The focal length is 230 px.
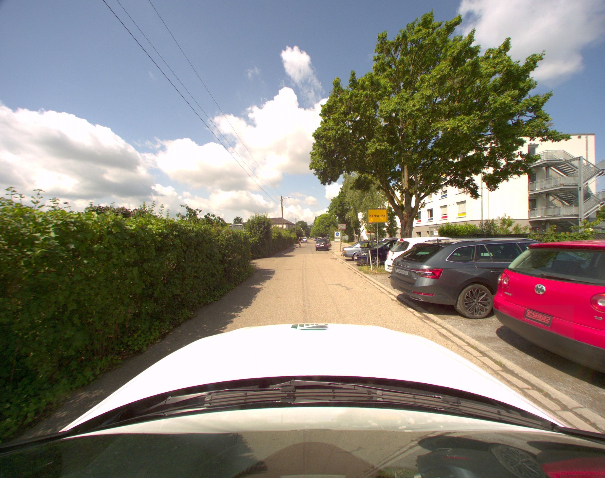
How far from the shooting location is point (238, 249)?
794 cm

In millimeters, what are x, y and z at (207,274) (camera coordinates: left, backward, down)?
(2474, -5643, 904)

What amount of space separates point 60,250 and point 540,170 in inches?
1418

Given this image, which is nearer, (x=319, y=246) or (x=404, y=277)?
(x=404, y=277)

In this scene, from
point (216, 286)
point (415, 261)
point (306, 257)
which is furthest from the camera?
point (306, 257)

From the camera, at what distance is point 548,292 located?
8.30 ft

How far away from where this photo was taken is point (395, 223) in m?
25.4

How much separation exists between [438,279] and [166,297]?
501 centimetres

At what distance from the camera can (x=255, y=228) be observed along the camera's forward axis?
18.1 metres

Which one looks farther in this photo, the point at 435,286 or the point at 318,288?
the point at 318,288

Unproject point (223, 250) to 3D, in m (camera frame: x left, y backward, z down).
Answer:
(2.62, -7.13, 0.39)

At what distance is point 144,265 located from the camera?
3504 millimetres

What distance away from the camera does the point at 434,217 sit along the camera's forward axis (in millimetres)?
32163

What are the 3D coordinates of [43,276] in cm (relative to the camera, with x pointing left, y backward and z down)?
(258, -222, 37)

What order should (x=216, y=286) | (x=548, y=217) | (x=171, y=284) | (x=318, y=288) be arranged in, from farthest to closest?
(x=548, y=217)
(x=318, y=288)
(x=216, y=286)
(x=171, y=284)

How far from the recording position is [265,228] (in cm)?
1845

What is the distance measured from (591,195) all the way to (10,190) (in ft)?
133

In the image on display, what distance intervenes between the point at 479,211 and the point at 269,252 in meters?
22.6

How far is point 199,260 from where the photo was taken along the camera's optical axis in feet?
16.8

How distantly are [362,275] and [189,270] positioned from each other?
671cm

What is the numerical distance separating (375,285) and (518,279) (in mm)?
4739

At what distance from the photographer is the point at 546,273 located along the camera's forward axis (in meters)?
2.77

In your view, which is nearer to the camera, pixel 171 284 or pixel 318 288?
pixel 171 284
